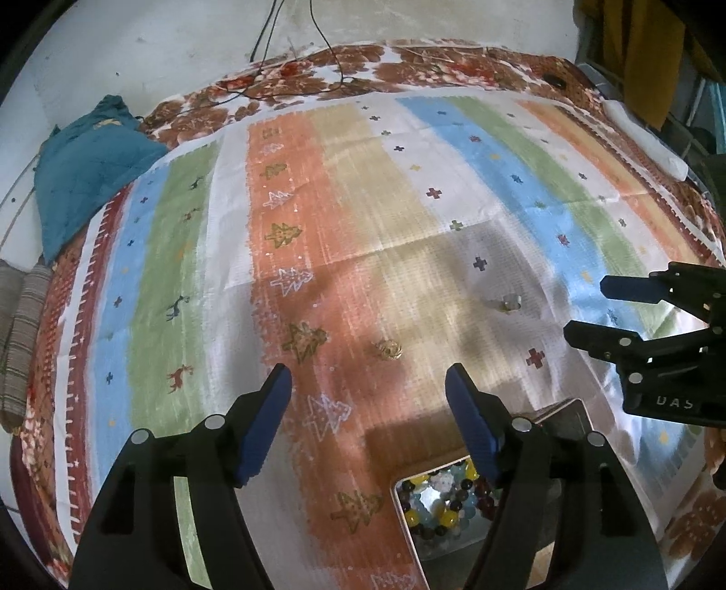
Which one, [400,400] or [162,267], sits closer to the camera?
[400,400]

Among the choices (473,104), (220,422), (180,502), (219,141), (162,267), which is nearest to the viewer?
(220,422)

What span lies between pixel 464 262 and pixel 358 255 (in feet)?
0.364

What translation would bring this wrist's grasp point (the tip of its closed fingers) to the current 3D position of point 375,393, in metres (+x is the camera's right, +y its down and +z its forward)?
(0.006, 0.041, 0.085)

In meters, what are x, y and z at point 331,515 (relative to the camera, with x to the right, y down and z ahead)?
(-0.027, 0.163, 0.163)

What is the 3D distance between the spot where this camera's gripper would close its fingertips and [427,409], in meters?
0.106

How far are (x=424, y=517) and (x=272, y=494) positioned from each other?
0.387 feet

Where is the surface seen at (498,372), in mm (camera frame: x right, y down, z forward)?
(114, 63, 219)

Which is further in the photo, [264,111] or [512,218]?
[264,111]

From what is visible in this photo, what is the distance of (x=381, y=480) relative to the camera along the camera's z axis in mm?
180

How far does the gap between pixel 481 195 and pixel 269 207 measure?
0.274 meters

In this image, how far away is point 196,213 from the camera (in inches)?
13.19

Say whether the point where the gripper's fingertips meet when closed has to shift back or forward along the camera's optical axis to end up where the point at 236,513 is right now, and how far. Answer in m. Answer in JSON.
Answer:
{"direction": "back", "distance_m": 0.087}

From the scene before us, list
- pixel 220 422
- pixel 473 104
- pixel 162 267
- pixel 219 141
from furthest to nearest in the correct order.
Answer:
pixel 473 104
pixel 219 141
pixel 162 267
pixel 220 422

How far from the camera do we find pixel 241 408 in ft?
0.277

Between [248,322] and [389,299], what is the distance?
0.135 m

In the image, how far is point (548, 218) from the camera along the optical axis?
0.304m

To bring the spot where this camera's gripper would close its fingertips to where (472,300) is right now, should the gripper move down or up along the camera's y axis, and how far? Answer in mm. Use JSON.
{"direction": "up", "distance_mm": 34}

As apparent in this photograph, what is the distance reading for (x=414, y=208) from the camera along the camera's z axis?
316 mm

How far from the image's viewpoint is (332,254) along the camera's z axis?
0.944 ft

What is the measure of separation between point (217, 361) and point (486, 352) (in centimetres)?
24.6

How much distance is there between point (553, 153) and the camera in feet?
1.296

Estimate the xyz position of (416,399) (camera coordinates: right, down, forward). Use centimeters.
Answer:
(3.9, 8.1, 21.2)

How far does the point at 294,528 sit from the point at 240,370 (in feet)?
0.473

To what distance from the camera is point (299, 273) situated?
0.276 meters

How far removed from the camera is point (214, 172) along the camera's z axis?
38.0 cm

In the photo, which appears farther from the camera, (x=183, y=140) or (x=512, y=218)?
(x=183, y=140)
